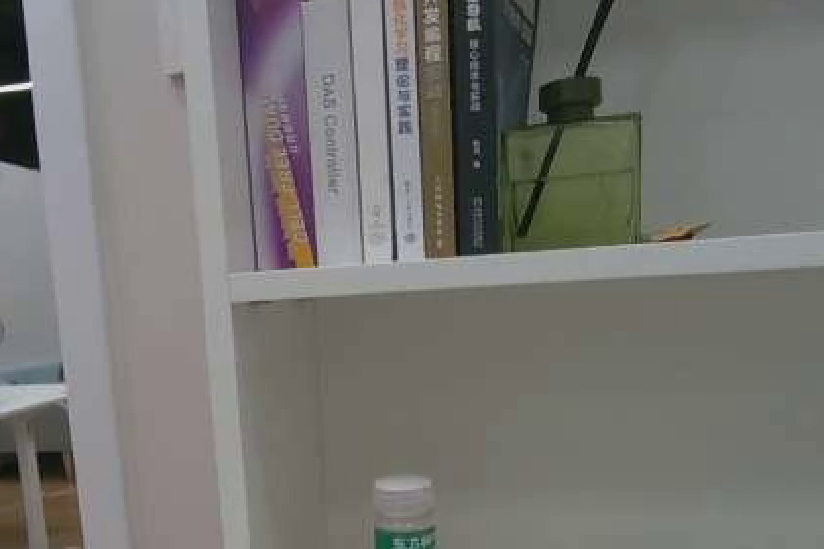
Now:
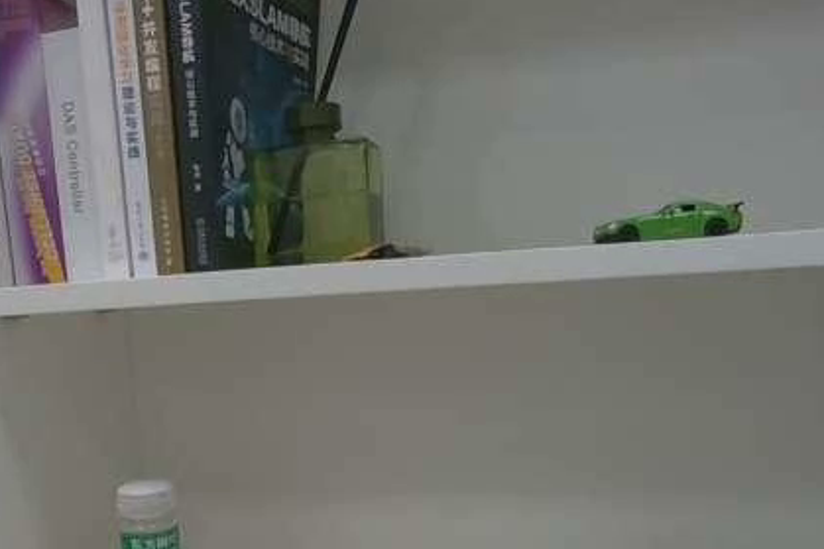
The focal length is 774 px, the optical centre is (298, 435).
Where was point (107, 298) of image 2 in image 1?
[393, 280]
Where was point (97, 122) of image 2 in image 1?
[364, 96]
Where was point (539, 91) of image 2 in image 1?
[778, 69]
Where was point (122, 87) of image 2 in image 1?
[396, 58]
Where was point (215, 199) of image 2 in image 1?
[492, 178]
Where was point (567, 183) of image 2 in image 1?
[803, 166]
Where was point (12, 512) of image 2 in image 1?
[258, 510]
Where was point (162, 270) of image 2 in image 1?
[430, 253]
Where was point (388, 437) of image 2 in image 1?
[594, 431]
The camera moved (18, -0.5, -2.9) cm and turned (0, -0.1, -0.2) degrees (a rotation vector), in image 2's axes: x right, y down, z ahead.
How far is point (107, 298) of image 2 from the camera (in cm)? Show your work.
In image 1: (393, 280)
Lens distortion: small
Corrected for the turn = (393, 280) rotated by (0, 0.1, 0.2) degrees = (395, 280)
Disparity in x = 395 - 107 = 288 px
Pixels from centre = 395 - 298 = 97 px
Depth = (focal length · move right - pixels from centre · move ahead) / disparity = (774 · 18 - 97 · (-2.9)) / 288 = (13932 - (-281.3)) / 288 = 14213.3 / 288 = 49.4 cm
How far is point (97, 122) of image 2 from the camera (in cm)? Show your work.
In image 1: (364, 96)
Lens distortion: small
Corrected for the turn = (364, 96) rotated by (0, 0.1, 0.2) degrees = (367, 96)
Disparity in x = 367 - 97 = 270 px
Pixels from centre = 367 - 298 = 69 px
Depth = (focal length · move right - pixels from centre · move ahead) / disparity = (774 · 18 - 69 · (-2.9)) / 270 = (13932 - (-200.1)) / 270 = 14132.1 / 270 = 52.3 cm
